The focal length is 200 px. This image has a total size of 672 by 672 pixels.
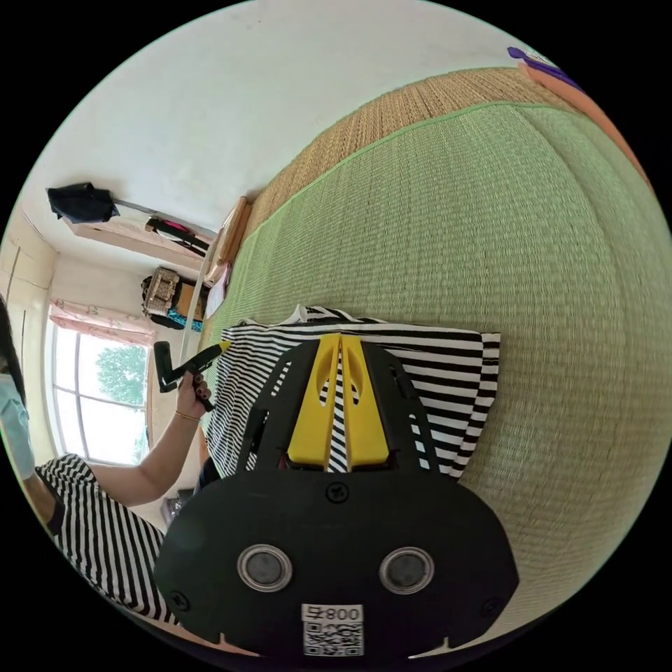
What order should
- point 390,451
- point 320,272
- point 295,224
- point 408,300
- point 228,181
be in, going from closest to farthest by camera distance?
1. point 390,451
2. point 408,300
3. point 320,272
4. point 295,224
5. point 228,181

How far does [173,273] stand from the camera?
186.6 cm

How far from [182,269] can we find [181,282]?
1.006 feet

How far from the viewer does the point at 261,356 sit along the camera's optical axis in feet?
1.222

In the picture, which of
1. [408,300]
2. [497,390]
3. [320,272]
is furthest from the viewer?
[320,272]

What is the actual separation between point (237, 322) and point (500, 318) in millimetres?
624

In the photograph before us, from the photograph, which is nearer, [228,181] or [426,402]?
[426,402]

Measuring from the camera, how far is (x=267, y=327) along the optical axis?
1.231 ft

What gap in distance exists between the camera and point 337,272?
0.890 feet

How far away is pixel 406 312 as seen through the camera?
0.189 metres

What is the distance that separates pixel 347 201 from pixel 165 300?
2.716 m

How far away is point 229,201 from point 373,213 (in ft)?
3.465

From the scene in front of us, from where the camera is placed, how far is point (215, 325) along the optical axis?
79.5cm

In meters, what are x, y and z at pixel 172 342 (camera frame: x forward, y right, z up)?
(2.472, -2.700, -0.020)

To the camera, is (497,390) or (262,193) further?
(262,193)

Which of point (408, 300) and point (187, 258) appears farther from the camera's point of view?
point (187, 258)

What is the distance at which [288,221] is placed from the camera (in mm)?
427

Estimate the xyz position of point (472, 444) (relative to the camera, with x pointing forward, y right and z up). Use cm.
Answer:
(12.0, 10.3, -8.0)

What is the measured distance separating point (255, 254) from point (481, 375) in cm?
65.7

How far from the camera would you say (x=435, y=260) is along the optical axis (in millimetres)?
174

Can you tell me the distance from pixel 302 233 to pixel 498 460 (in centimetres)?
45.4

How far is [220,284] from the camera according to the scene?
81.1 cm

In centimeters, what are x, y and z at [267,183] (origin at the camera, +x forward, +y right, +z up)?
(69.7, -34.3, 73.6)
